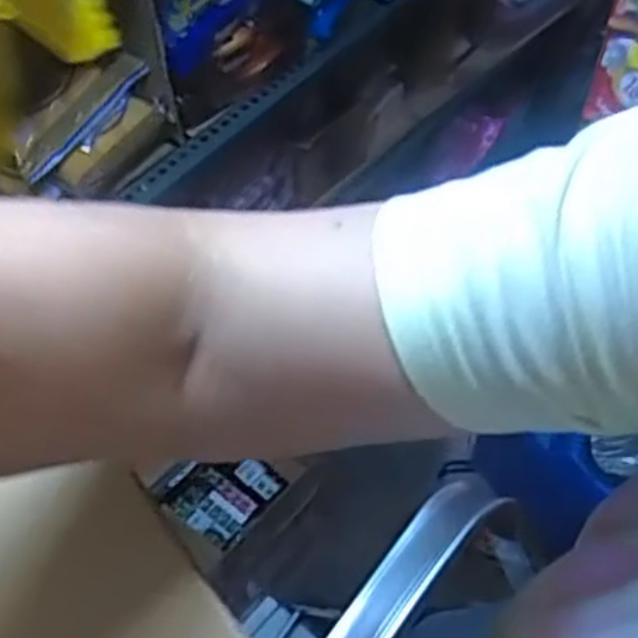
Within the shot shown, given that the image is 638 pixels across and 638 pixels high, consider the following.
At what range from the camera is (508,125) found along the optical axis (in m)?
1.998

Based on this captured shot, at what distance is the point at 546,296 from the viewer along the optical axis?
224mm

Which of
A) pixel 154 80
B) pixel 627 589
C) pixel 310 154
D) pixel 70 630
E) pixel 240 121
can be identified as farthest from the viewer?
pixel 310 154

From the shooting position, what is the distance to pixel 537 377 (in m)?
0.232

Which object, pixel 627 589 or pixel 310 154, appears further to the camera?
pixel 310 154

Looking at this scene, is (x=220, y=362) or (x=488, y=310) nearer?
(x=488, y=310)

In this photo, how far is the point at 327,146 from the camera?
1.502 metres

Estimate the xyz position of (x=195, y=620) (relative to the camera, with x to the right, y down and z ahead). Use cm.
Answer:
(-4.5, 11.0, 32.4)

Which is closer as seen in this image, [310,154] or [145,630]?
[145,630]

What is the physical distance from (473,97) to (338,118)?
489 mm

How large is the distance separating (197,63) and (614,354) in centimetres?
102.1

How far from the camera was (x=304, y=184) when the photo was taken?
4.997ft

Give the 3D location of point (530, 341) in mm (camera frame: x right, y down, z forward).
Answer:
(54, 6, 228)

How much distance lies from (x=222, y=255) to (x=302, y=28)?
1.088 meters

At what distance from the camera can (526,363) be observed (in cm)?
23.0

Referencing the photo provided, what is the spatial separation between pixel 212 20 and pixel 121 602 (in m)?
0.964

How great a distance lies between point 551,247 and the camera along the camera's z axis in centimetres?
22.4

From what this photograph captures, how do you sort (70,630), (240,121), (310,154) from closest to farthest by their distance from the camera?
(70,630) → (240,121) → (310,154)

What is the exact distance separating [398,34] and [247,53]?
366mm

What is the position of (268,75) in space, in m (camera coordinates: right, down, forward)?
(-0.068, -0.331, 1.262)

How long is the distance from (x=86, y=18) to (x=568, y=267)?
123 millimetres

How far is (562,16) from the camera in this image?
1.826 metres

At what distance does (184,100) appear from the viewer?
46.00 inches
